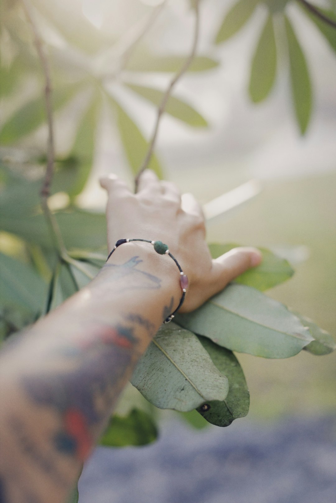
**To pick up the beaded bracelet at 161,251, how wide is it across? (in mm) A rough figure will do. Use a full sentence.**
The true width of the beaded bracelet at 161,251 is 54 millimetres.

**How long do you think the green leaf at 248,324 is? (in mm) A rough figure will do. Use a full sentence.**
The true length of the green leaf at 248,324, not its pixel size, is 101 millimetres.

**Quick one: is the green leaf at 248,324 under 20 millimetres wide?**
No

**How far apart, point to point, are the beaded bracelet at 161,251 and the green leaf at 248,324? (in mm) A rough figure will do. Use a full sentence.**
The 3D distance between the beaded bracelet at 161,251 and the green leaf at 248,324 comes to 83 millimetres.

